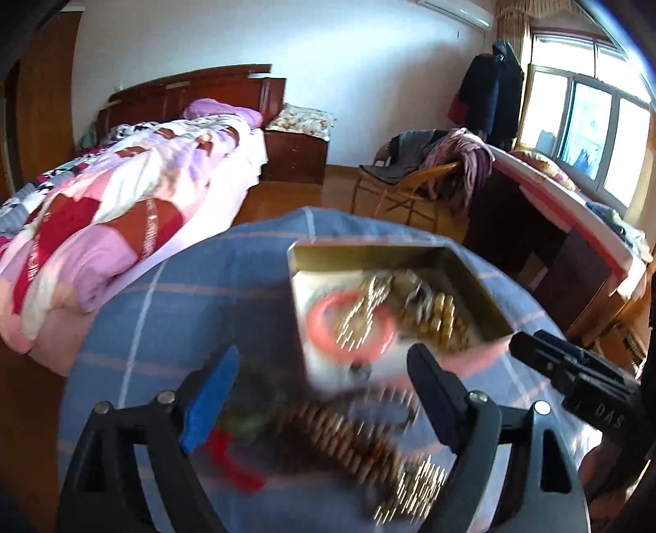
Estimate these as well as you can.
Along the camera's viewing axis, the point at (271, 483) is 12.1 cm out.
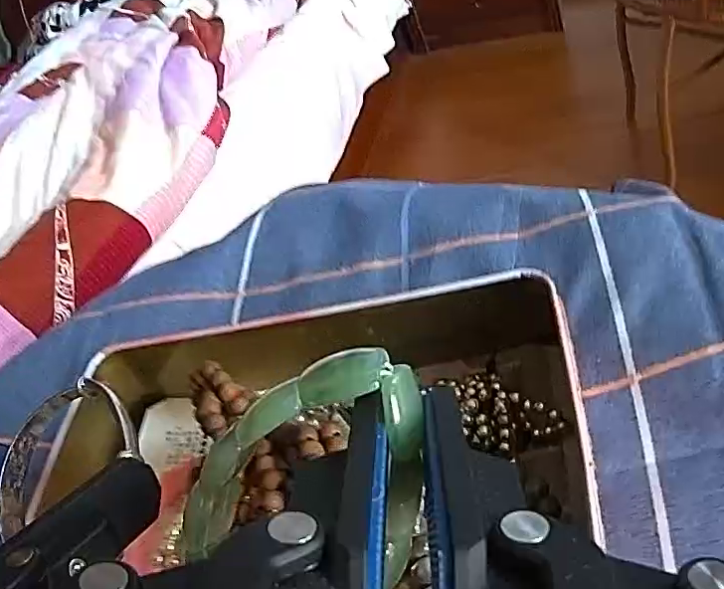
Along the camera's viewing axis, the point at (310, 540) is 7.8 cm out.
